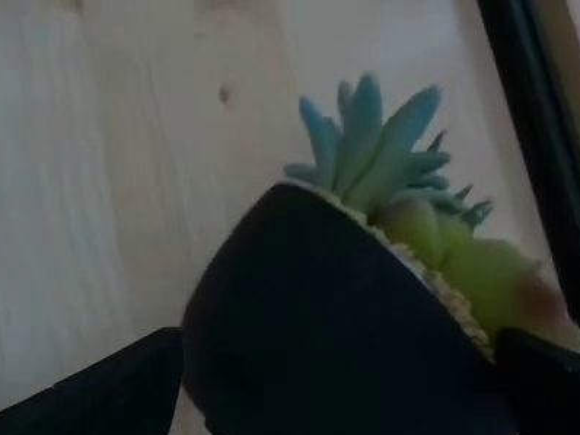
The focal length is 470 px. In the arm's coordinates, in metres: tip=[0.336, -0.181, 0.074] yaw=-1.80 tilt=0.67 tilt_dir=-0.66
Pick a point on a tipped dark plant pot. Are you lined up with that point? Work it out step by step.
Tipped dark plant pot: pixel (330, 380)
Spot straight below the gripper: (334, 344)
Gap right in the image ≈ -0.004 m
Gap up in the image ≈ -0.007 m
Image right, in the arm's axes = (cos(yaw), sin(yaw)) = (cos(-1.80), sin(-1.80)) = (-0.227, -0.974)
Image up, in the arm's axes = (-sin(yaw), cos(yaw)) = (0.974, -0.227)
Move = gap right * image right + gap up * image up = -0.004 * (-0.227, -0.974) + (-0.007) * (0.974, -0.227) = (-0.006, 0.005) m
Target = tip + move = (0.336, -0.181) + (-0.006, 0.005) = (0.330, -0.176) m
Length of the move = sqrt((-0.006)^2 + 0.005^2) = 0.008 m
Lined up (within 0.02 m)? 0.008 < 0.02, so yes
